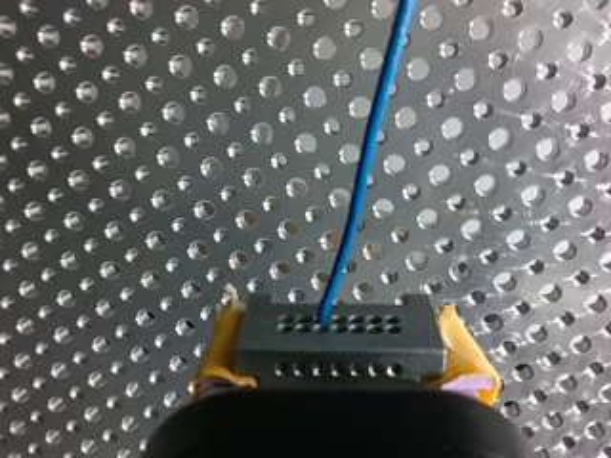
Of the spot at 558,226 and the connector @ 340,346, the one in front from the camera's view is the connector @ 340,346.
The distance between the lens and the spot at 545,56 is 230 mm.
Along the camera's viewing axis, the spot at 598,174 is 238 mm out.
The range from the camera to the spot at 300,231 is 263 mm.
From the viewpoint of this photo, the spot at 113,33 is 254 mm away.
Measured from the camera, the spot at 132,298 is 285 mm away.
The estimated distance from the connector @ 340,346 to the spot at 545,56 is 172 mm.
The spot at 569,262 sits 248 mm from the camera.
